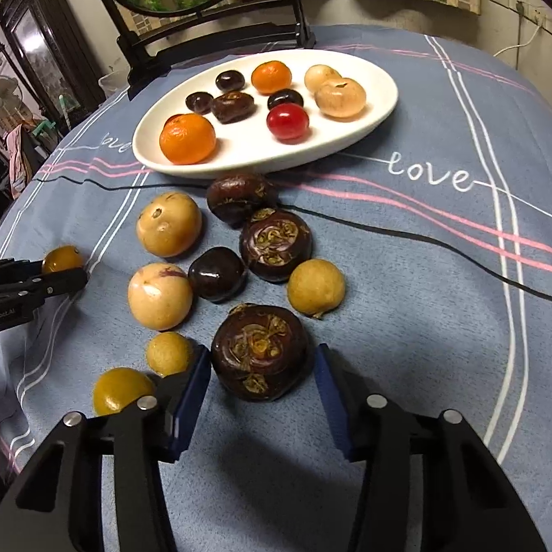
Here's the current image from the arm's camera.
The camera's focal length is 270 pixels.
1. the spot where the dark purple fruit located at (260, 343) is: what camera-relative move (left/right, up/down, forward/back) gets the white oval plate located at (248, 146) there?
0.4 inches to the right, 5.5 inches down, 3.4 inches back
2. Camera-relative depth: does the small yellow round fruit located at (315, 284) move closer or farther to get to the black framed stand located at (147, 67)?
farther
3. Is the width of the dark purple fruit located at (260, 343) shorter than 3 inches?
yes
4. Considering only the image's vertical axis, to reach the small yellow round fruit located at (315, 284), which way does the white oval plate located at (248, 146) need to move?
down
